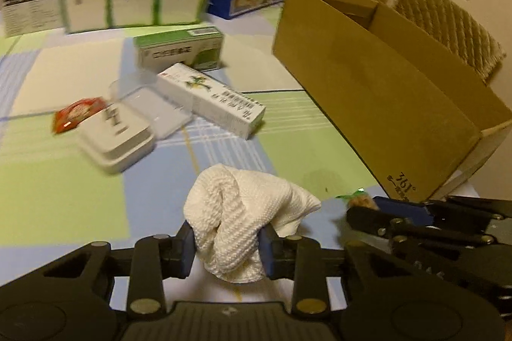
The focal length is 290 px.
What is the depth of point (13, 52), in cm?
36.4
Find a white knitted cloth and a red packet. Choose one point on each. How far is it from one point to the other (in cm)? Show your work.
White knitted cloth: pixel (242, 214), depth ≈ 13.8 cm
Red packet: pixel (76, 113), depth ≈ 28.2 cm
Difference across the image ≈ 19.2 cm
Depth difference = 28.2 - 13.8 = 14.4 cm
Total distance = √(difference across the image² + depth difference²) = √(19.2² + 14.4²) = 24.0 cm
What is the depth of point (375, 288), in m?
0.062
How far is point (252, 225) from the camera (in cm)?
13.6
